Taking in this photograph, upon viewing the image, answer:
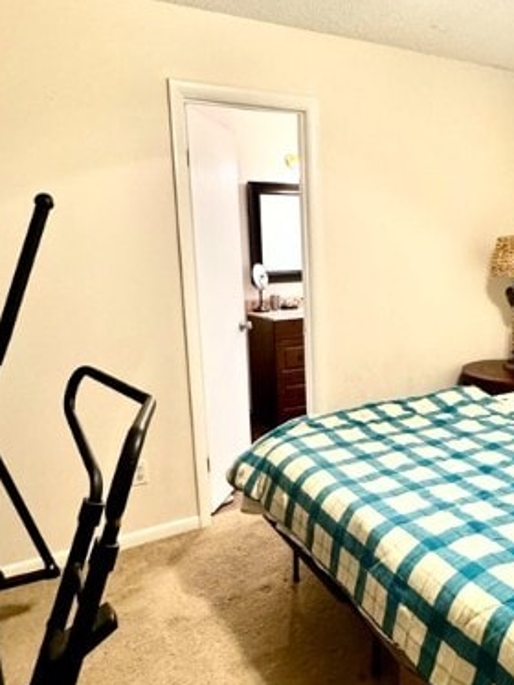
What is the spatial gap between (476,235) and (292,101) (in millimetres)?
1388

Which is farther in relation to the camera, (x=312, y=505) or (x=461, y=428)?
(x=461, y=428)

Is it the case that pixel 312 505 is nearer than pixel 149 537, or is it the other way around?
pixel 312 505

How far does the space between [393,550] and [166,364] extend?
1594mm

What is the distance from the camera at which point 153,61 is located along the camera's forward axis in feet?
8.17

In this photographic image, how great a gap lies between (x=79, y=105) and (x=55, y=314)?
0.86 m

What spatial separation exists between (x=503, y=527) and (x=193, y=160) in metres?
2.19

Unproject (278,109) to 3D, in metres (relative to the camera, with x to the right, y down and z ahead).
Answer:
(0.13, -1.14, 2.71)

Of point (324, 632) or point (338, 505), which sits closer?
point (338, 505)

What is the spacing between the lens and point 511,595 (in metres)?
1.03

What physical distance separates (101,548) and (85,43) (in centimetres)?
210

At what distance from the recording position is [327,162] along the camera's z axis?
282 centimetres

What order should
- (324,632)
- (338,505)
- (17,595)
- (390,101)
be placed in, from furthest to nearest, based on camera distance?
(390,101) → (17,595) → (324,632) → (338,505)

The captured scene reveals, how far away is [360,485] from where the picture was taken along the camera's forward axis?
5.27 feet

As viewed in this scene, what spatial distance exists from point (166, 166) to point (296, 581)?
1883 mm

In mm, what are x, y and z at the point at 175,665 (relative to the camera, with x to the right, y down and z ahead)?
(-251, 1092, 1896)

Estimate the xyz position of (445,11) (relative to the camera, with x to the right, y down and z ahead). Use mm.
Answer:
(882, -1514, 2412)

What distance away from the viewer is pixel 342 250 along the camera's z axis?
290cm

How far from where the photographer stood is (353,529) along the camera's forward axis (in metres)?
1.45

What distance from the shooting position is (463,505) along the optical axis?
1.41m

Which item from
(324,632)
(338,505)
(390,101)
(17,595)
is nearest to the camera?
(338,505)

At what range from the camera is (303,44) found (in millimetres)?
2727

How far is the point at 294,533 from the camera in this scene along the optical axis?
5.77ft
